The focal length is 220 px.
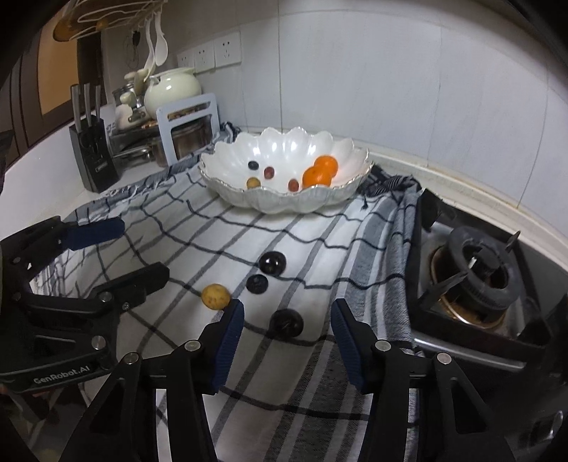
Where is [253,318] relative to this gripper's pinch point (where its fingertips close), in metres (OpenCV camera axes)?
(-0.033, 0.033, 0.065)

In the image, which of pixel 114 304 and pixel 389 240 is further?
pixel 389 240

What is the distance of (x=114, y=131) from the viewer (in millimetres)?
459

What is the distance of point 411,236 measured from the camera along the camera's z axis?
0.213 metres

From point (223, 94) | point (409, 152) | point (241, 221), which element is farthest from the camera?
point (223, 94)

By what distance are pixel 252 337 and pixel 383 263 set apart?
14.9 cm

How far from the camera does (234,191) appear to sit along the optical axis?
0.824 feet

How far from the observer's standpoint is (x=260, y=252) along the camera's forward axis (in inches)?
10.09

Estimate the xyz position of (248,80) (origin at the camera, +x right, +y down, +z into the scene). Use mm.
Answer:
(-94, -397, 414)

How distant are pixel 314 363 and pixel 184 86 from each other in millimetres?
592

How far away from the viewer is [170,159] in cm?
42.2

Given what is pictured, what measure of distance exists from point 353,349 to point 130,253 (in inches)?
12.44

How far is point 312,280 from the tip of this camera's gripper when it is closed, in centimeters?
9.5

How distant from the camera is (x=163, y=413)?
4.68 inches

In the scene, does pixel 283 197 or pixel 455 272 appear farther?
pixel 283 197

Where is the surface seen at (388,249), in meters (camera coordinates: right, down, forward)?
(0.108, 0.006, 0.218)

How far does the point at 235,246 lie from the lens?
26.7cm

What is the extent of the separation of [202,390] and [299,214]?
26.9 cm

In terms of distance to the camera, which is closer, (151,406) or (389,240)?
(151,406)

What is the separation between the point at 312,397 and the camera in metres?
0.129

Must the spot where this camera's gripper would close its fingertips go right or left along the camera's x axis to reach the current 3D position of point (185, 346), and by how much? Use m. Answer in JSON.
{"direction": "left", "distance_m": 0.041}

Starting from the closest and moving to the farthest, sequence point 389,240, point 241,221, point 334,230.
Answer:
point 389,240 → point 334,230 → point 241,221

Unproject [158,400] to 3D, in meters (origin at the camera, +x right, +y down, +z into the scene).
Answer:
(-0.110, 0.133, 0.127)

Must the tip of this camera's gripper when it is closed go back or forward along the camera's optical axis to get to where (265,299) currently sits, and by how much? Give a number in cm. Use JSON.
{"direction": "forward", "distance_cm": 7.9}

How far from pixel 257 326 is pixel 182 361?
0.423 ft

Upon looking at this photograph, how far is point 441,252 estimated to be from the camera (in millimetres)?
215

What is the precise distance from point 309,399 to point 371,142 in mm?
446
